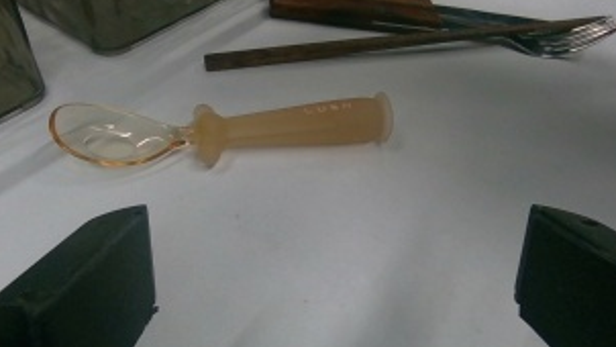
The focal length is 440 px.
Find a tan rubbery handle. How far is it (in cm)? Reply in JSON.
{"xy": [351, 121], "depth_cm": 18.4}
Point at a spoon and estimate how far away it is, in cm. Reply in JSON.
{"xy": [107, 135], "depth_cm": 17.7}
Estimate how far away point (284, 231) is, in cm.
16.0
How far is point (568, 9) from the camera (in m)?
0.308
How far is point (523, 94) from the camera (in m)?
0.235
